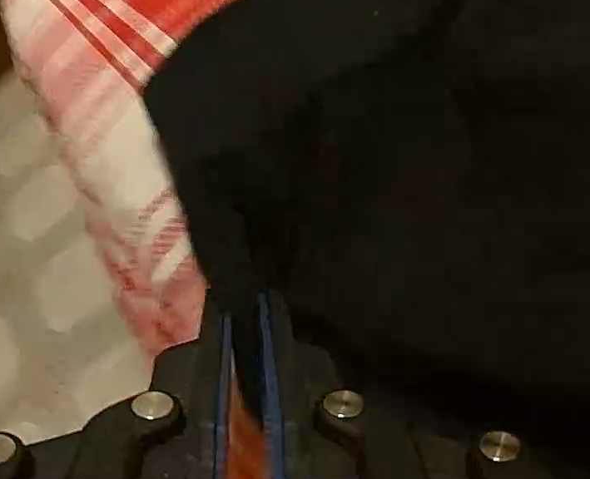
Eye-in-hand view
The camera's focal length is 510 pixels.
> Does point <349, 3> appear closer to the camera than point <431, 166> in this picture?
no
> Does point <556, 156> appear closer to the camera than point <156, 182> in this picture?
yes
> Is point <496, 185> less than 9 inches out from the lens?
yes
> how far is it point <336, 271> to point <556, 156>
2.1 inches
